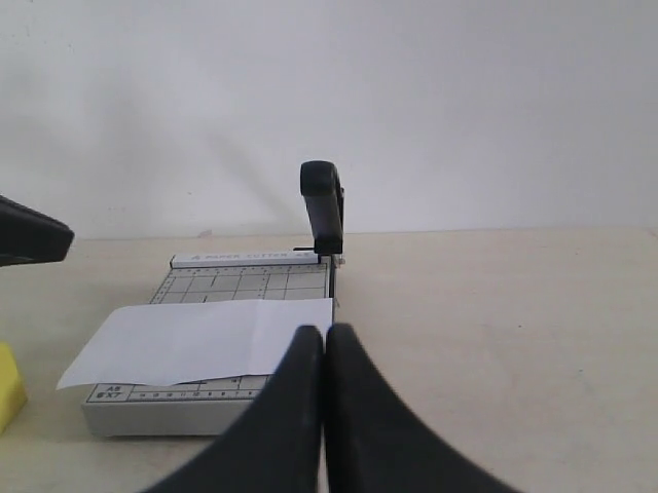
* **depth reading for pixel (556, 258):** 608 millimetres
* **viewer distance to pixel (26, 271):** 657 millimetres
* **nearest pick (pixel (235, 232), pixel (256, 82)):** pixel (256, 82)
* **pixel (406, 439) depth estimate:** 73 millimetres
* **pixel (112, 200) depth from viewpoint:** 711 millimetres
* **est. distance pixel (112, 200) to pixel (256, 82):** 269 millimetres
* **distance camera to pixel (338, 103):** 626 millimetres
